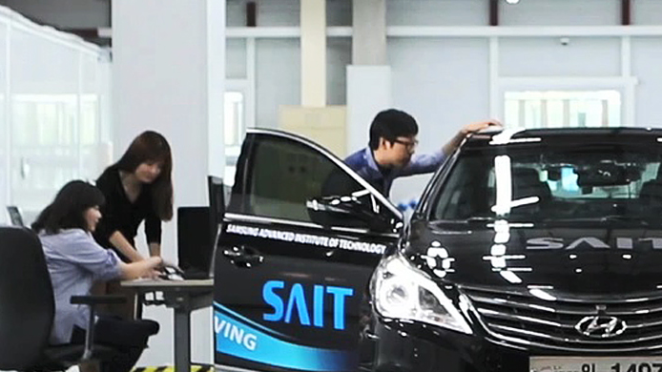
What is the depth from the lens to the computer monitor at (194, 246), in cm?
938.3
